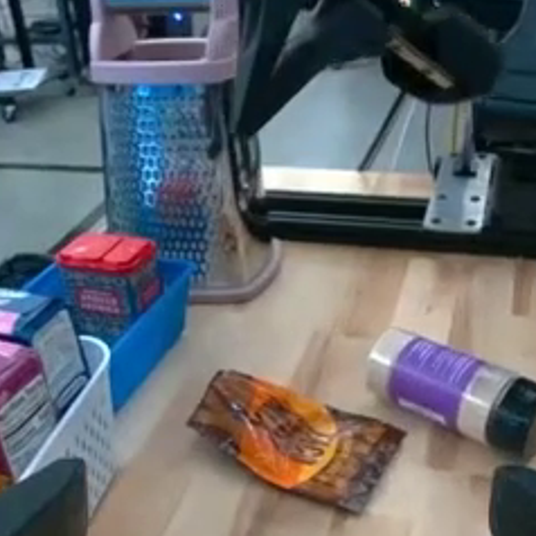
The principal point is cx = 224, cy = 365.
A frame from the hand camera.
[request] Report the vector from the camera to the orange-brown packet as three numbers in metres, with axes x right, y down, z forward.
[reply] 0.056, 0.052, 0.450
